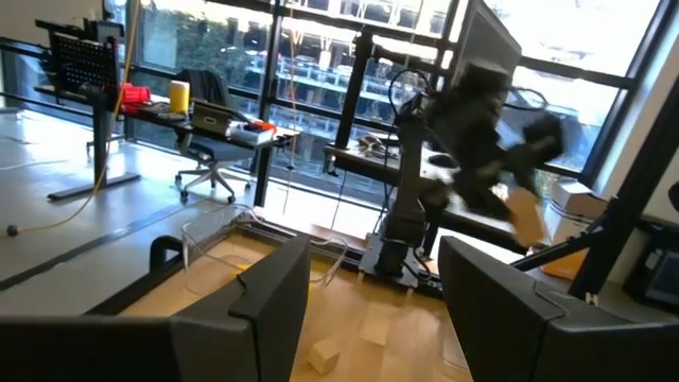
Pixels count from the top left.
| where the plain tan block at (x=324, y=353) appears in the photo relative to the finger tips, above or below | Below. |
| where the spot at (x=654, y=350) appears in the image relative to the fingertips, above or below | Below. |
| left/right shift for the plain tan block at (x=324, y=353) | Left by 3.7 cm. |
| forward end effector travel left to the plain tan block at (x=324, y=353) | 27.6 cm. |
